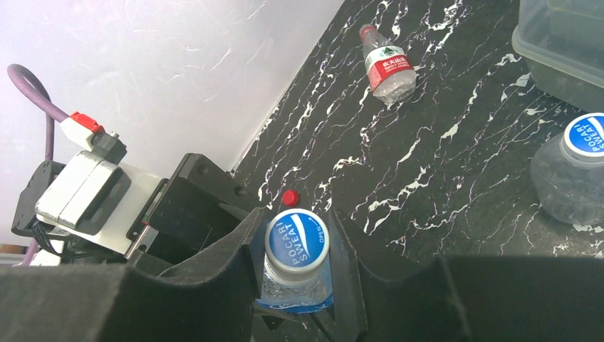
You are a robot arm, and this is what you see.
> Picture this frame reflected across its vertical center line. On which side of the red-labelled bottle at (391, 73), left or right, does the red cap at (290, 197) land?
right
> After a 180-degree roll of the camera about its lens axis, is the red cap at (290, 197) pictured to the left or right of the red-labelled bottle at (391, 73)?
right
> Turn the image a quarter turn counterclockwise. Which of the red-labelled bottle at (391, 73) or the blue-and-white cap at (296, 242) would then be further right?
the blue-and-white cap
